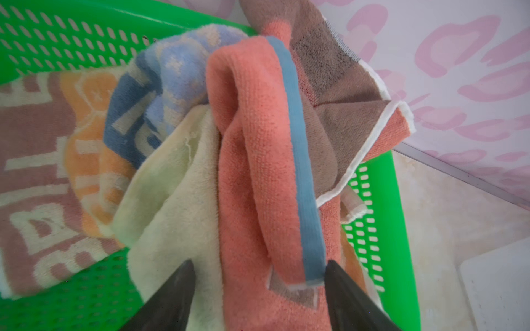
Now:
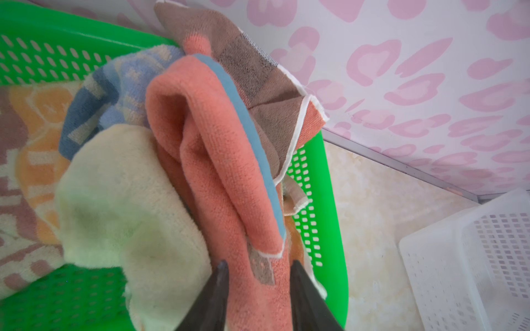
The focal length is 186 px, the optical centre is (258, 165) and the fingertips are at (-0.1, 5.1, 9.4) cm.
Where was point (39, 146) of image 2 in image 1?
[86, 135]
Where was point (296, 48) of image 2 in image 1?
[354, 31]
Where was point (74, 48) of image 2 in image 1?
[122, 30]
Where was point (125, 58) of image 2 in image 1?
[167, 42]
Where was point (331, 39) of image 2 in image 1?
[402, 19]
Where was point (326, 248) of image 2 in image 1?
[390, 270]
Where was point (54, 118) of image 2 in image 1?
[100, 106]
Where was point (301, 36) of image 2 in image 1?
[364, 17]
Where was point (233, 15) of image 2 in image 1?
out of view
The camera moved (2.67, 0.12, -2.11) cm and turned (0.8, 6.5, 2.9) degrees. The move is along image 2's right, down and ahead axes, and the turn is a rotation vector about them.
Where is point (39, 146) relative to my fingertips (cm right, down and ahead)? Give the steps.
Match in image 1: (86, 135)
Lens distortion: small
With the camera's turn undone = (86, 135) rotated by (-0.8, -6.5, -2.9) degrees = (41, 144)
Parallax in x = 41 − 39 = 2 px, too small to triangulate
Depth ≈ 14.9 cm
Right of the camera = (x − centre x) × depth / focal length = (39 − 258) × 14.9 / 186 = -17.5 cm
Down from the camera = (y − centre y) × depth / focal length = (146 − 165) × 14.9 / 186 = -1.5 cm
From the fingertips = (right, down, depth) − fingertips = (-17.5, -1.5, 14.9) − (-0.1, 5.1, 9.4) = (-17.4, -6.6, 5.5) cm
Between the fingers? no
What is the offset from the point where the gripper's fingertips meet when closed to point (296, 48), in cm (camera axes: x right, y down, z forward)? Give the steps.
Match in image 1: (354, 31)
Lens distortion: small
With the camera's turn undone = (354, 31) rotated by (-0.8, -6.5, -2.9) degrees = (322, 37)
Parallax in x = 322 − 296 = 26 px
Pixels from centre = 322 − 258 = 64 px
Depth = (focal length × move right − pixels from centre × move ahead) / parallax = (186 × 2.67 − 64 × (-2.11)) / 26 = (496.62 − (-135.04)) / 26 = 631.66 / 26 = 24.3 cm
Right of the camera ≈ 4.9 cm
Down from the camera ≈ -14.3 cm
From the fingertips = (right, down, depth) − fingertips = (4.9, -14.3, 24.3) − (-0.1, 5.1, 9.4) = (5.0, -19.4, 14.9) cm
Between the fingers? no
